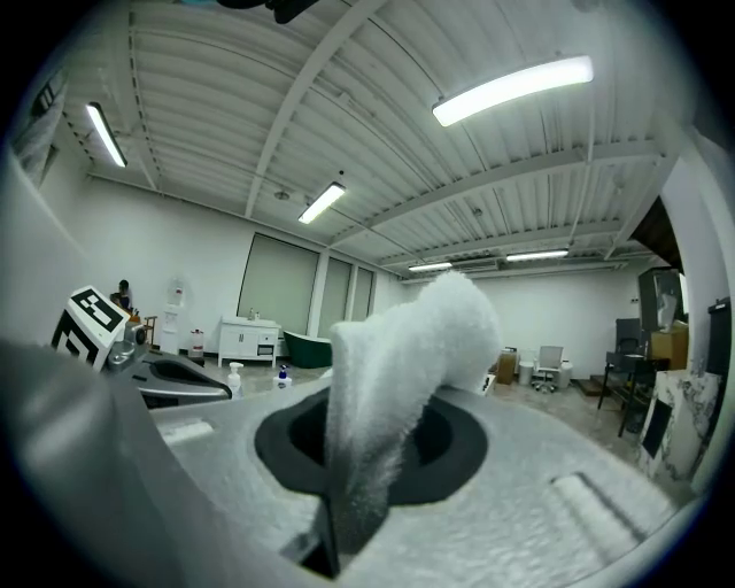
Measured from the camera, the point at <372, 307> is five hundred eighteen centimetres away.
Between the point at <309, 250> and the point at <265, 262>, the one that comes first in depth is the point at <265, 262>.
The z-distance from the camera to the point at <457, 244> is three hundred forty-seven centimetres.
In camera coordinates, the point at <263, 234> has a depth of three hundred twenty-three centimetres.
